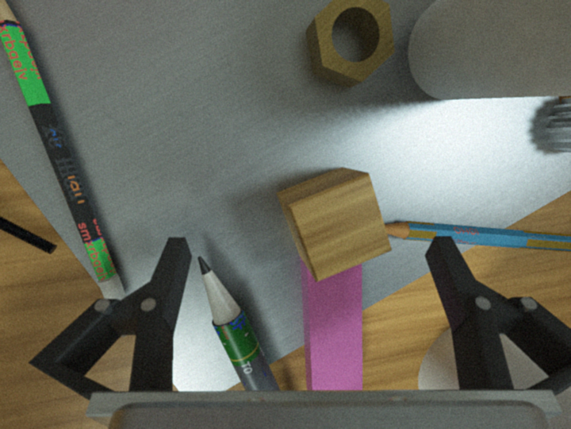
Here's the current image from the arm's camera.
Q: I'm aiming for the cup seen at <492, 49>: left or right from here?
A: right
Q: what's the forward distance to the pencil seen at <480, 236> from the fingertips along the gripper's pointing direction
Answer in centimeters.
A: 2.7 cm
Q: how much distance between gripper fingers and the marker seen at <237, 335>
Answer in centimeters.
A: 5.9 cm
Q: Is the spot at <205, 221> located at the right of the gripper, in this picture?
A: nope
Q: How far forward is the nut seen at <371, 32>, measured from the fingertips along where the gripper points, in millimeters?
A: 73 mm
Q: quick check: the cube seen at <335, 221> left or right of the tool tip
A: right
